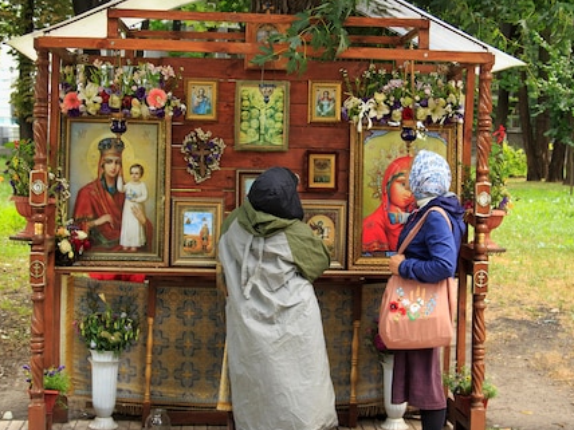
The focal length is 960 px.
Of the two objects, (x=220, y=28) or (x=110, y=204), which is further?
(x=220, y=28)

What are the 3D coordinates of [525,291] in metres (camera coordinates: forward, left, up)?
(12.92, -3.20, -1.03)

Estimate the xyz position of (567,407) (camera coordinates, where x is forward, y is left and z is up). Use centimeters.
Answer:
(803, -234, -161)

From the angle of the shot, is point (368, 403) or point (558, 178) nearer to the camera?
point (368, 403)

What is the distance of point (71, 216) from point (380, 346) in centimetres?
245

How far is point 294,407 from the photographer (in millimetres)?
5984

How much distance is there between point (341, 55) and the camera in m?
6.22

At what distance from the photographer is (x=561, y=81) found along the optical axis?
28.7 meters

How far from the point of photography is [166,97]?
22.6 feet

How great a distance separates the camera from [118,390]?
7.14 m

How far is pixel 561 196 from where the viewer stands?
2765cm

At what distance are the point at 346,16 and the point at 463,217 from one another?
60.8 inches

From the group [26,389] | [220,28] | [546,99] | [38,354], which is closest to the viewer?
[38,354]

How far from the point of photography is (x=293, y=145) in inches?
284

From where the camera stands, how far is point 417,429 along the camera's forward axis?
7.09 meters

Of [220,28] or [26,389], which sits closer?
[26,389]

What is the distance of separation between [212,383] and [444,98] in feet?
8.89

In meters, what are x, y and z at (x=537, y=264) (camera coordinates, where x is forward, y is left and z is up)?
(14.92, -3.88, -0.77)

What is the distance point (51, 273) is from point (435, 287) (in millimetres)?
2700

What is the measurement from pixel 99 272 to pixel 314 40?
231 centimetres

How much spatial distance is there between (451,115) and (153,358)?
112 inches

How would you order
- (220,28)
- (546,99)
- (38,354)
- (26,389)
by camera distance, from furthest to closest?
1. (546,99)
2. (220,28)
3. (26,389)
4. (38,354)

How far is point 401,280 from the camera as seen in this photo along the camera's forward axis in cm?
618
